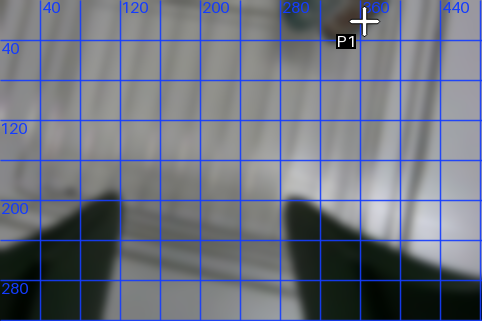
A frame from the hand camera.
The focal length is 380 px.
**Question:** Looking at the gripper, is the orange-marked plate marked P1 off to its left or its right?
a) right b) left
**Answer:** a

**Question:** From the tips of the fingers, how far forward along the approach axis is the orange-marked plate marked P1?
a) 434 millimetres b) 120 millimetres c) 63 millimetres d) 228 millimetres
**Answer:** b

